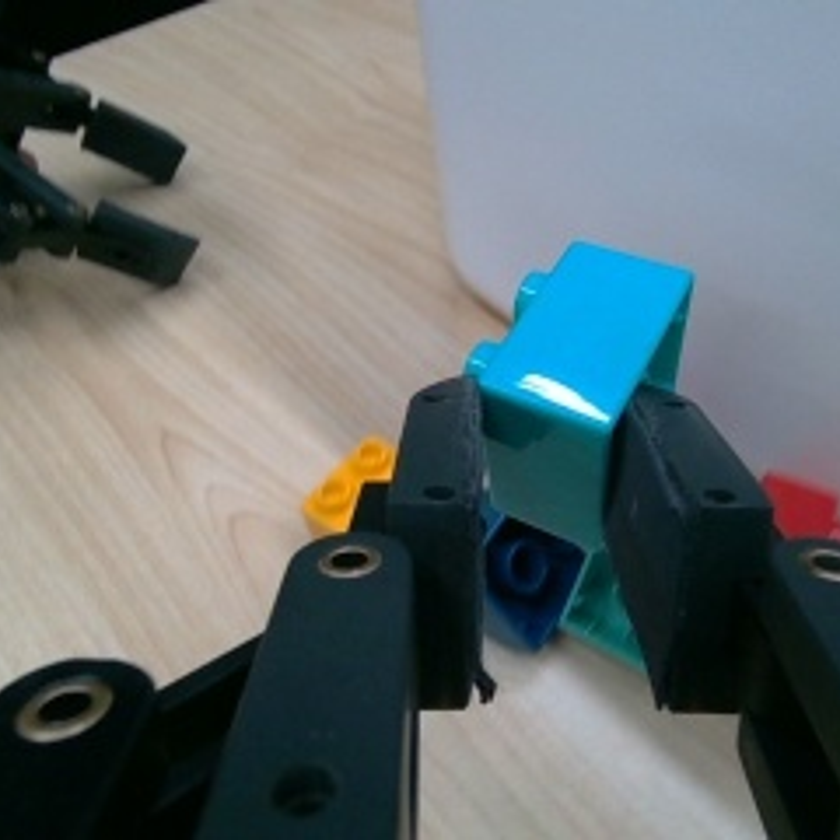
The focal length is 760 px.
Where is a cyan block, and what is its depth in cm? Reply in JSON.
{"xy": [593, 341], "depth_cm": 11.2}
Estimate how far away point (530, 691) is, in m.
0.195
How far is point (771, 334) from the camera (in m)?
0.181
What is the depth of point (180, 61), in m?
0.448
